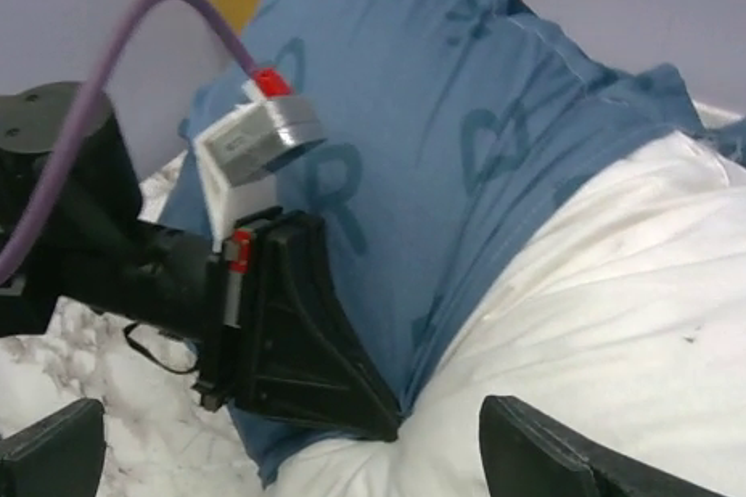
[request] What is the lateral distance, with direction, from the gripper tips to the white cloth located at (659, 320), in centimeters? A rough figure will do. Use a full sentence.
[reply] Measured sideways from the fingers, the position of the white cloth located at (659, 320) is 12cm right.
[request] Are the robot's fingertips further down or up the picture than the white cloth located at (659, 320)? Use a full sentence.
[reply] The robot's fingertips are further down in the picture.
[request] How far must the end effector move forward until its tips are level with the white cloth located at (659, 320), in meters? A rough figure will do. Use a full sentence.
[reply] To be level with the white cloth located at (659, 320), the gripper must still advance 0.05m.
